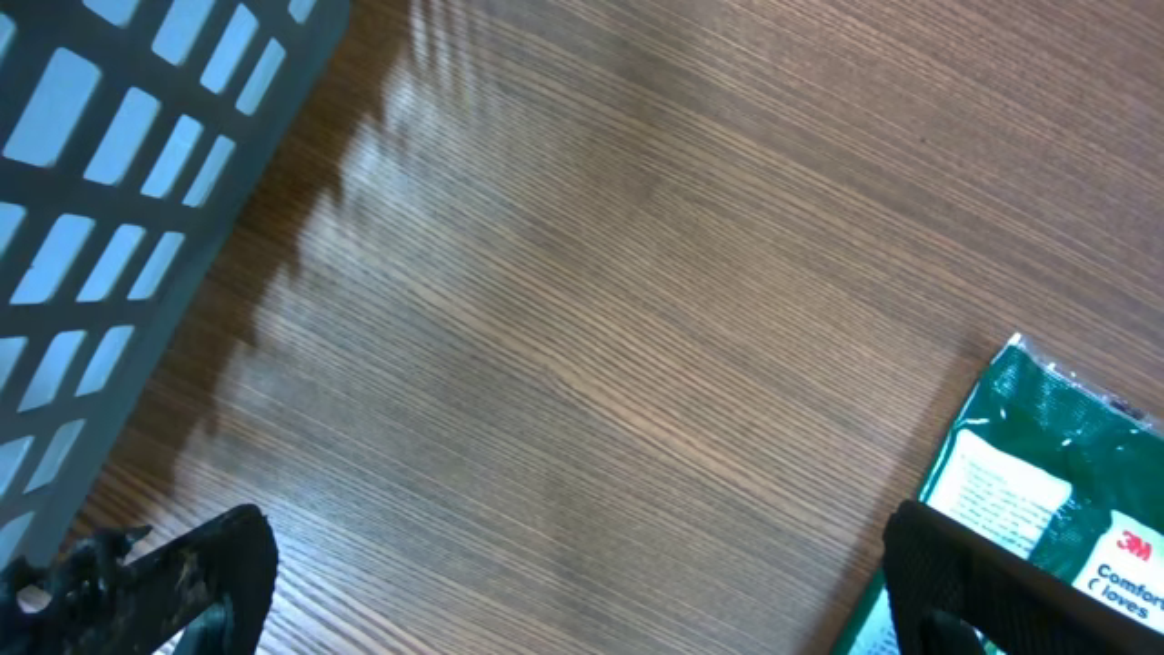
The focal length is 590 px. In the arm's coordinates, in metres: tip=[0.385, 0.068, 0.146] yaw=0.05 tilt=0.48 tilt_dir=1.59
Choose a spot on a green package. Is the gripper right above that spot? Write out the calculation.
Green package: pixel (1044, 475)
Where the gripper would land: (574, 415)
Offset right in the picture: about 0.202 m
Offset up in the picture: about -0.024 m
Picture right, in the arm's axes = (cos(yaw), sin(yaw)) = (cos(0.05), sin(0.05)) = (0.999, 0.050)
Picture up, in the arm's axes = (-sin(yaw), cos(yaw)) = (-0.050, 0.999)
Move = offset right * picture right + offset up * picture up = 0.202 * (0.999, 0.050) + (-0.024) * (-0.050, 0.999) = (0.203, -0.014) m
New position = tip + move = (0.385, 0.068) + (0.203, -0.014) = (0.588, 0.054) m
Distance to move = sqrt(0.203^2 + (-0.014)^2) = 0.203 m
Lined up (within 0.02 m)? 0.203 >= 0.02, so no
